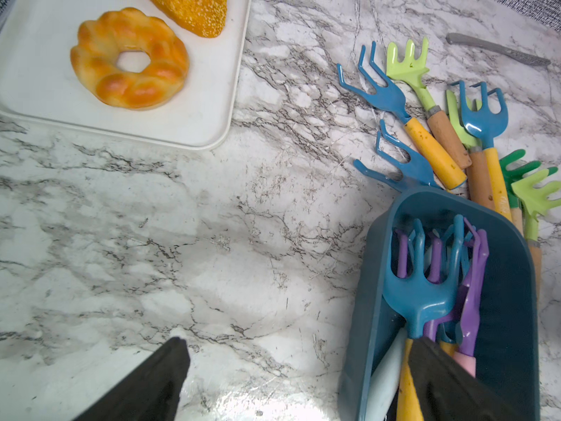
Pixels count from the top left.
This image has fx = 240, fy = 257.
<question>Is point <44, 398> in front of point <399, 158>, as seen from the camera?</question>
<answer>yes</answer>
<question>is point <559, 161> more distant from the lens than point <167, 167></question>
<answer>yes</answer>
<question>what is distance of point <146, 335> to the camera
[mm]</question>
<answer>211mm</answer>
<question>From where this photo was taken, how far away is point <68, 297>, in mm?</question>
<answer>210mm</answer>
<question>point <255, 220> further than 100mm from cam</question>
<answer>yes</answer>
<question>need distance point <559, 161> to point <68, 297>
[mm]</question>
<answer>653mm</answer>
